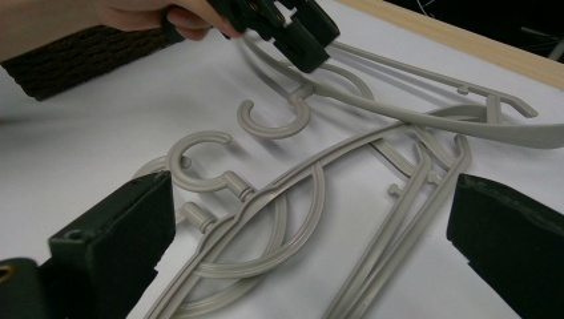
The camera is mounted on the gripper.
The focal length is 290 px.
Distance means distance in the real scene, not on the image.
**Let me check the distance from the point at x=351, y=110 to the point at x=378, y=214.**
The distance is about 0.119 m.

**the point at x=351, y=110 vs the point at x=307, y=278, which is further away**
That's the point at x=351, y=110.

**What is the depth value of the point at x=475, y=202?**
0.076 m from the camera.

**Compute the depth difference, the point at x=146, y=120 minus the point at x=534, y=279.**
The gap is 0.241 m.

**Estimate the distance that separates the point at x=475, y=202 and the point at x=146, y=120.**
Approximately 0.304 m.

